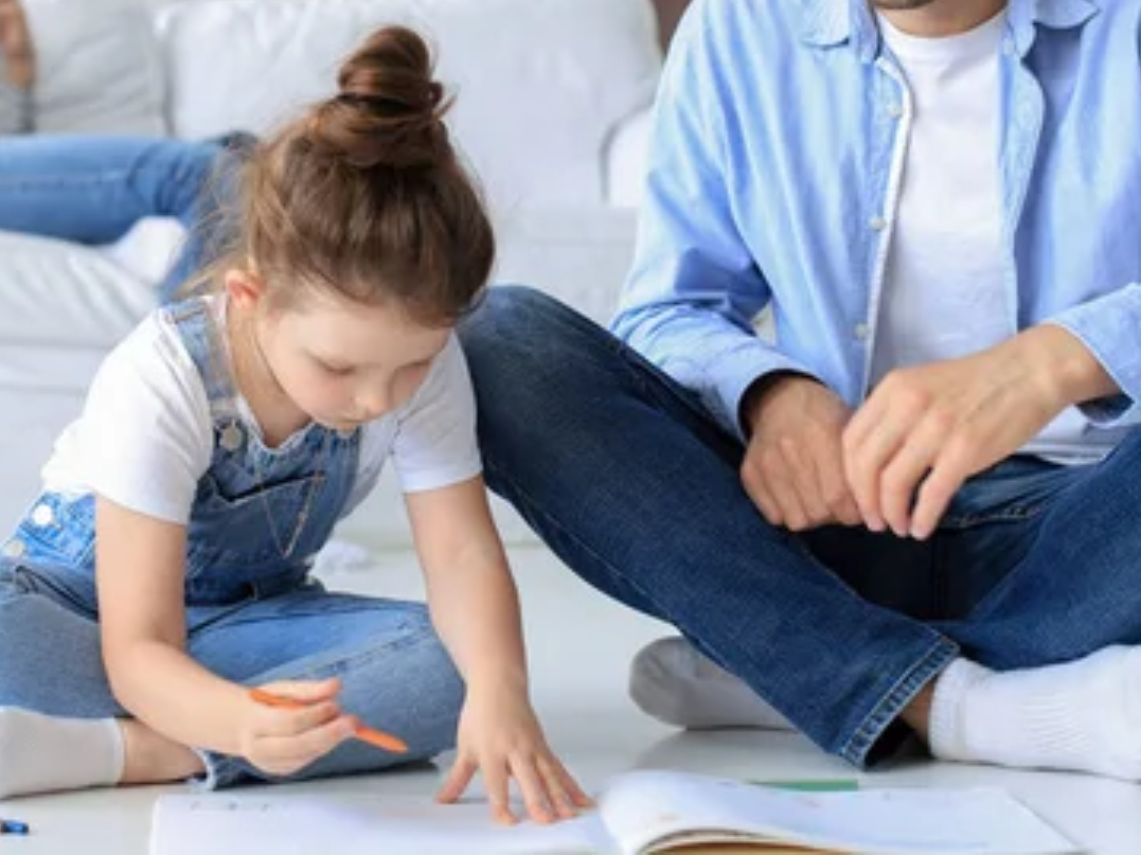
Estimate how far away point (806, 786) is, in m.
1.640
